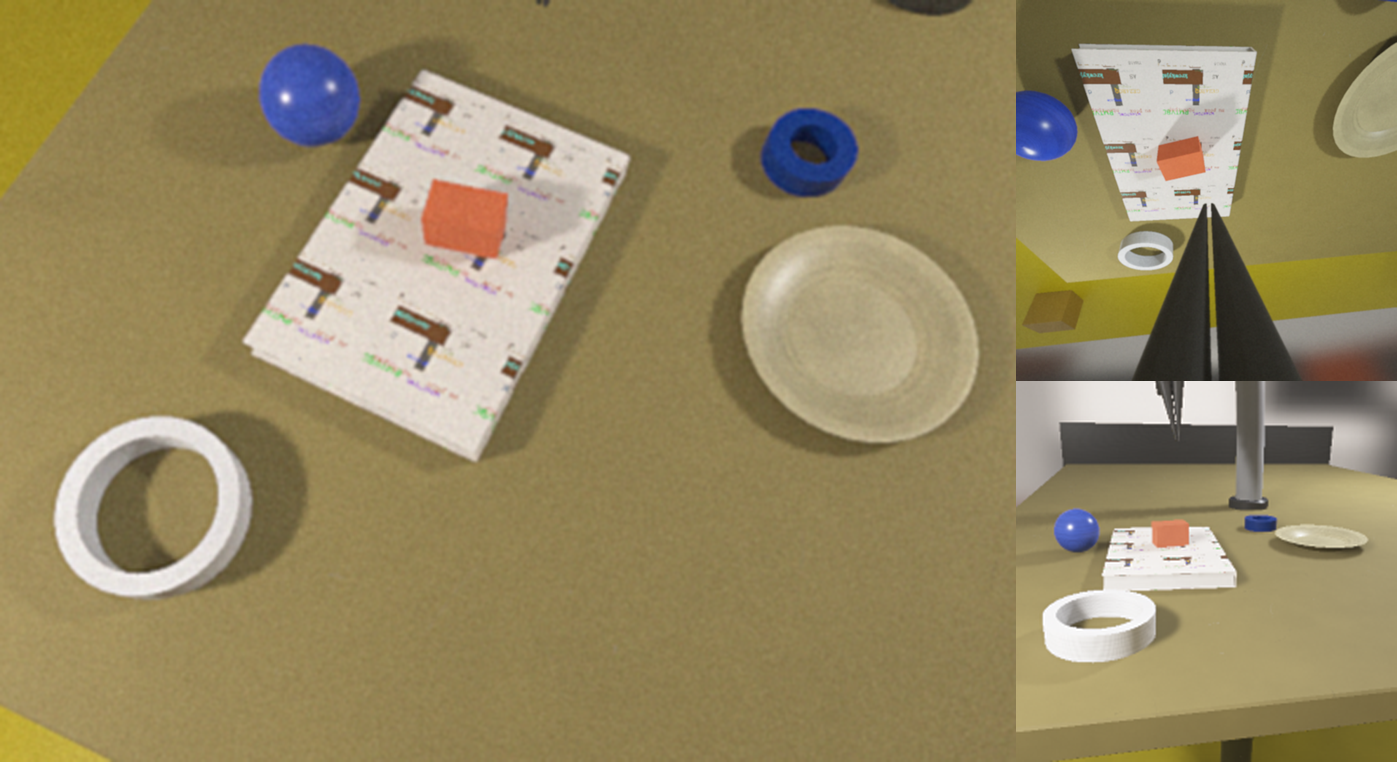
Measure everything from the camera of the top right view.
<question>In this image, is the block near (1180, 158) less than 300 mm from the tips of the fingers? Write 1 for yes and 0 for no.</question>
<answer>1</answer>
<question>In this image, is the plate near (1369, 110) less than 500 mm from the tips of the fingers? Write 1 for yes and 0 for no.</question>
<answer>1</answer>
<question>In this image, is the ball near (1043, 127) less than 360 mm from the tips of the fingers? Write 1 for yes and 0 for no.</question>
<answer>1</answer>
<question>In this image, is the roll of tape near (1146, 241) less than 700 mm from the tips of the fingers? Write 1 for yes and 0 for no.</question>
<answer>1</answer>
